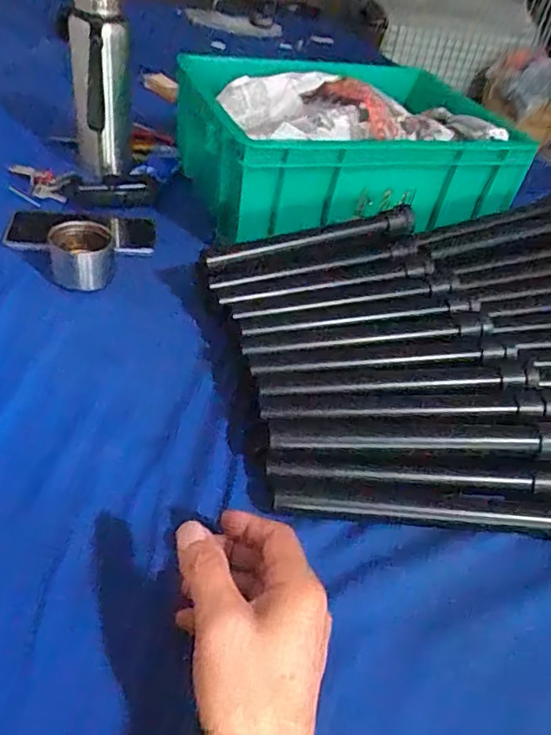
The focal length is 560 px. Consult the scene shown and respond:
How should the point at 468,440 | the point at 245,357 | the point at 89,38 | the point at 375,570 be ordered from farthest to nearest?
the point at 89,38, the point at 245,357, the point at 468,440, the point at 375,570

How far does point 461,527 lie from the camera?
419mm

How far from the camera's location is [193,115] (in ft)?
2.144

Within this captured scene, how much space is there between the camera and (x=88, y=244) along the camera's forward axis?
1.882 feet

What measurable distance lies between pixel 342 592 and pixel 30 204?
56.8 centimetres

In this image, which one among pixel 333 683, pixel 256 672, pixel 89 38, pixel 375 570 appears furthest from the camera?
pixel 89 38

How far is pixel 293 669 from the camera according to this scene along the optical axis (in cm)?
26.6

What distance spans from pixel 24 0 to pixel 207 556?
1435 millimetres

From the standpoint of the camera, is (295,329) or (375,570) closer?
(375,570)

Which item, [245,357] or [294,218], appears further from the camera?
[294,218]

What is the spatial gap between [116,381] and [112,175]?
362mm

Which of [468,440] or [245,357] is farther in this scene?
[245,357]

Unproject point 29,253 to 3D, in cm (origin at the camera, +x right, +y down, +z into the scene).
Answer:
(-25.8, -11.9, 59.0)

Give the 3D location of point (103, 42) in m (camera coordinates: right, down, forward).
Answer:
(-0.194, -0.368, 0.639)

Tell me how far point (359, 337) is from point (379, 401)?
0.081m

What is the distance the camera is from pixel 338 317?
21.26 inches

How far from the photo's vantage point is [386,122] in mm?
679

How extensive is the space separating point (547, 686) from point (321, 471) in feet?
0.644

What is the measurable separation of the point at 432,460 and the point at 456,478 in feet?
0.082

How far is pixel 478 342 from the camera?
526 millimetres

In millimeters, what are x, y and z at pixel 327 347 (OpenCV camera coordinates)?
(46, -18, 506)

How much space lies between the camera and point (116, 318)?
0.567 meters

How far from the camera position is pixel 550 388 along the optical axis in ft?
1.636
